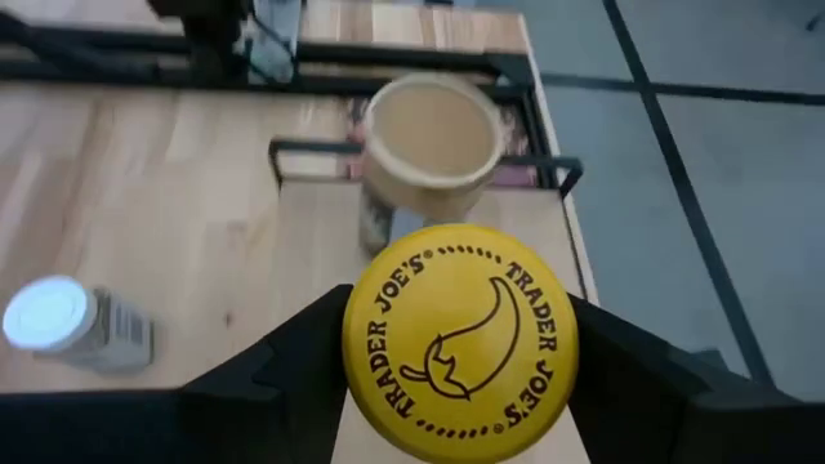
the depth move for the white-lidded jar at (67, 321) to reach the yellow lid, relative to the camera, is closer
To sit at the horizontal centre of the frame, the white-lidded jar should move right.
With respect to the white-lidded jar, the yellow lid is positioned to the right in the frame.
